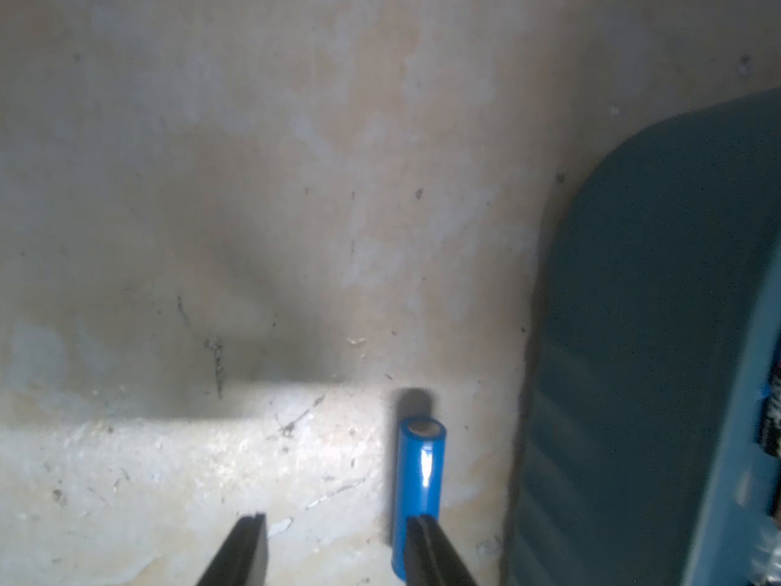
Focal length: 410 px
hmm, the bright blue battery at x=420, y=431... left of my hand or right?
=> Right
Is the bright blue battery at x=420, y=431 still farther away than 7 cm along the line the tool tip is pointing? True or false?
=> False
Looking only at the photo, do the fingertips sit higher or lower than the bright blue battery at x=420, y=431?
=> Lower
